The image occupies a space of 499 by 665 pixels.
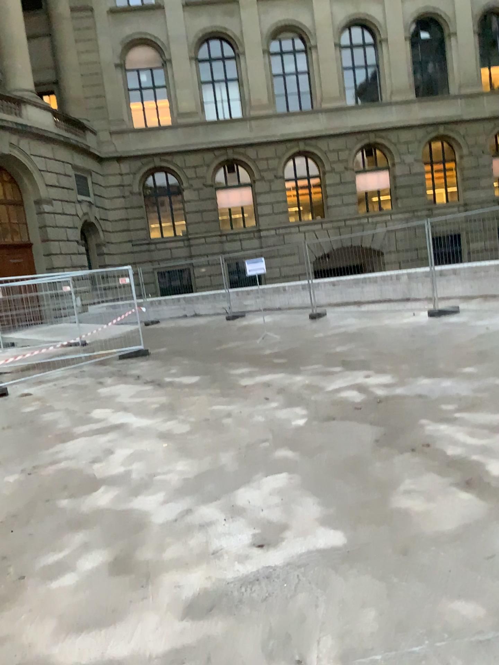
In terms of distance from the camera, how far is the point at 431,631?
6.79ft

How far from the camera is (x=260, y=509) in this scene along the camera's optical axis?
11.1ft

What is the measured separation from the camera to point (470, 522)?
2.86 m

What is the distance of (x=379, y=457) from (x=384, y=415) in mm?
1012

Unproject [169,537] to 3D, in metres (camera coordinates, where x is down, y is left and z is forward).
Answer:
(1.21, 0.45, 3.14)

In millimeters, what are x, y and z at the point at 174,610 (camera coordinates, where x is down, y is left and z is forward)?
(1256, 327, 2428)

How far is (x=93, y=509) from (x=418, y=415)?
277cm

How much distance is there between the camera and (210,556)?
2859 millimetres

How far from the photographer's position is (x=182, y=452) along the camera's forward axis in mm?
4773

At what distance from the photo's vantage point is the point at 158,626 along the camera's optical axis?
7.64 ft

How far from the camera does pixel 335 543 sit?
283 cm

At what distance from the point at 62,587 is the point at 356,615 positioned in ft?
4.81

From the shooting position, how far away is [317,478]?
148 inches

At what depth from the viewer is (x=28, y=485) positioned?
4.38 meters

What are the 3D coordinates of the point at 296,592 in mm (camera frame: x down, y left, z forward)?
(1184, -212, 2443)
